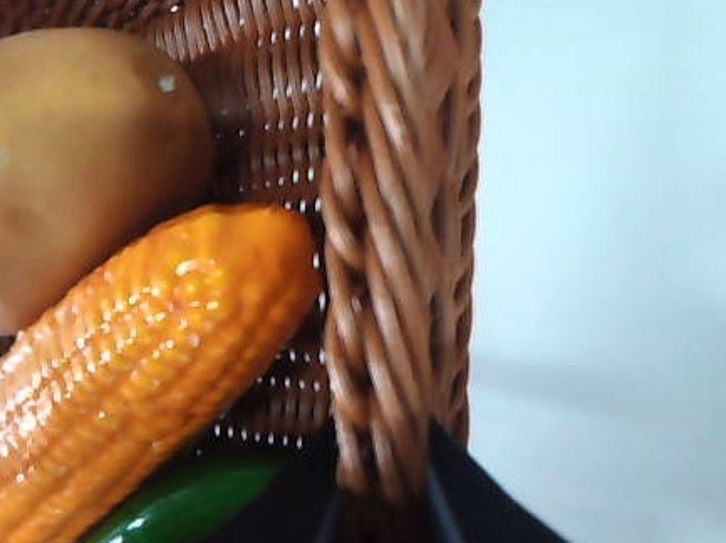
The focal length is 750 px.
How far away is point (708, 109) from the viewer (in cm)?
26.4

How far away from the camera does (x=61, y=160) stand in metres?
0.159

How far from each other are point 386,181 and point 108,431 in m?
0.083

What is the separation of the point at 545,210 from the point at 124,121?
0.175m

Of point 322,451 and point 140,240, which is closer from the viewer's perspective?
point 322,451

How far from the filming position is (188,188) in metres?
0.179

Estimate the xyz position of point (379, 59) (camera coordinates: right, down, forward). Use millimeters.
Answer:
(2, -30, 106)

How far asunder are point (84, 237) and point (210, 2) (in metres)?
0.080

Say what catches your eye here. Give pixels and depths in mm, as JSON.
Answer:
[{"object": "corn", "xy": [124, 377], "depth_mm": 145}, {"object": "cucumber", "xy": [175, 511], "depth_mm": 159}, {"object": "potato", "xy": [41, 176], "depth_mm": 158}]

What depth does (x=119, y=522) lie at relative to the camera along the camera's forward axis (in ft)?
0.533

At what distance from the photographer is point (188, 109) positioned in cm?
17.8

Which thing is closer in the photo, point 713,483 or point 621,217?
point 713,483

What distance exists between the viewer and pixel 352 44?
10.8 cm

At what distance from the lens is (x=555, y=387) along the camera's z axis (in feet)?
0.879

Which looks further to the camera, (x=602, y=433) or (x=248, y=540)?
(x=602, y=433)

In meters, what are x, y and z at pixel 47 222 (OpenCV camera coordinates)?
(-0.065, -0.010, 0.159)

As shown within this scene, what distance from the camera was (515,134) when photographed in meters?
0.308

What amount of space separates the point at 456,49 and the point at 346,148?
0.090 ft
